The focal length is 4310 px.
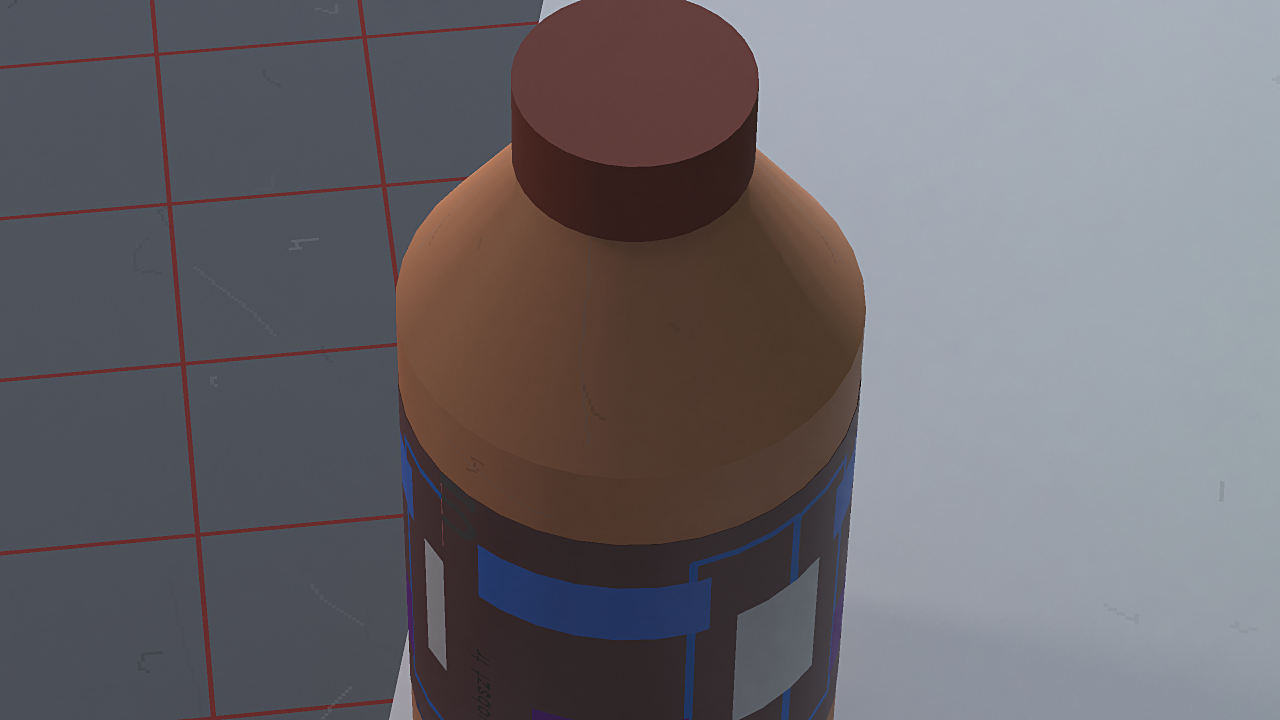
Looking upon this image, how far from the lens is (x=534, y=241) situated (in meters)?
0.527

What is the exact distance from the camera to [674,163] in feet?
1.677

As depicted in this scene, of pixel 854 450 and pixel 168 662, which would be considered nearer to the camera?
pixel 854 450

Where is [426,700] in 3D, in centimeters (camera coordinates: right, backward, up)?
(-2.9, -59.2, -4.7)

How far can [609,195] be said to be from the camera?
1.688 feet

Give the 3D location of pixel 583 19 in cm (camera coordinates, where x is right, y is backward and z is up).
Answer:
(-0.7, -52.7, 4.2)

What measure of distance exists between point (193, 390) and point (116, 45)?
0.254ft

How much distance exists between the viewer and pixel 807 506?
55.0 centimetres

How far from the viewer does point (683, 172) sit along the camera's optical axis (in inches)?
20.19

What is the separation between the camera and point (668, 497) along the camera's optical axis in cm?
53.3

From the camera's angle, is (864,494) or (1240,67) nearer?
(864,494)

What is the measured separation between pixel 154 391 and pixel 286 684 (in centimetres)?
6.1

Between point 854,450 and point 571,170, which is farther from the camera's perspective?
point 854,450

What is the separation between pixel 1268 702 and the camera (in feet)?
2.038

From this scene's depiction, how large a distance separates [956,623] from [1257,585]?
45mm

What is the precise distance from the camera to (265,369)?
2.175ft

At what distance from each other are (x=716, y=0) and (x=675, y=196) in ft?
0.674
